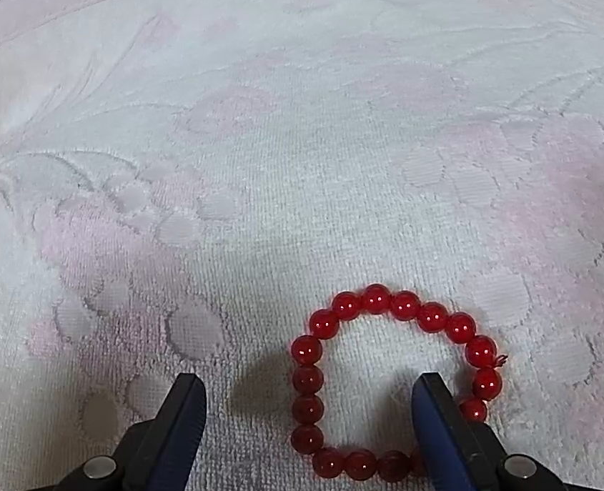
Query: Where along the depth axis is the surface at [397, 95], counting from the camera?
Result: Estimated at 19.0cm.
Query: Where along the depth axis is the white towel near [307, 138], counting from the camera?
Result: Estimated at 18.1cm.
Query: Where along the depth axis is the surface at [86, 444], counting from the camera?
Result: Estimated at 12.0cm.
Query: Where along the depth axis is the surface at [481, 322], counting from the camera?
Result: Estimated at 12.2cm.
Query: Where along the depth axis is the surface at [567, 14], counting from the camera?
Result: Estimated at 22.7cm.
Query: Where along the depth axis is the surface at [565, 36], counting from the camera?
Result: Estimated at 20.7cm.
